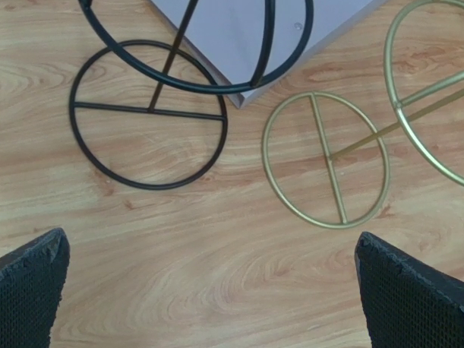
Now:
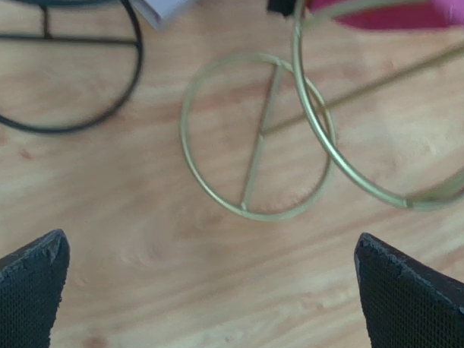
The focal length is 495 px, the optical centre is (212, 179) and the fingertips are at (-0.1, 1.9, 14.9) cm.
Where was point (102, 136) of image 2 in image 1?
[191, 194]
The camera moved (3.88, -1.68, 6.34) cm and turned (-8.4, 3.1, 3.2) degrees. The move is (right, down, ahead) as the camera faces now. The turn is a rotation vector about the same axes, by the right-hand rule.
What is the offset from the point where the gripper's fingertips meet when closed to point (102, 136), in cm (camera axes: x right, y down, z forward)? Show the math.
Match in image 1: (191, 194)
Lens distortion: small
With the camera's turn undone = (191, 194) rotated by (8.4, -3.1, -3.2) degrees = (163, 123)
Shift in x = 163 - 102 = 61 px
Pixels from centre = 163 - 212 = -49 px
Depth = (focal length * move right - pixels from centre * move ahead) / shift = (495 * 3.88 - (-49) * 6.34) / 61 = (1920.6 - (-310.66)) / 61 = 2231.26 / 61 = 36.6 cm
Right of the camera = (x - centre x) * depth / focal length = (102 - 212) * 36.6 / 495 = -8.1 cm
Down from the camera = (y - centre y) * depth / focal length = (136 - 179) * 36.6 / 495 = -3.2 cm
Offset = (right, down, depth) - fingertips = (-8.1, -3.2, 36.6) - (-0.1, 1.9, 14.9) = (-8.0, -5.1, 21.7) cm
Would the fingertips close on that exact spot? no
